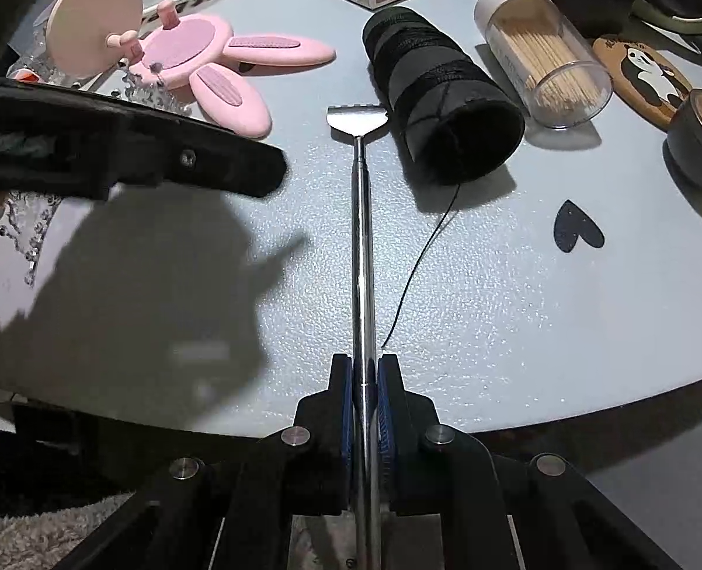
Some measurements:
Does point (556, 328) lie farther from the camera than point (266, 492)? Yes or no?
=> yes
For the log: distance between point (170, 383) and point (556, 328) in cm?
=> about 20.1 cm
what is distance of point (583, 144) to the camera
Report lengths in cm.
=> about 19.2 cm
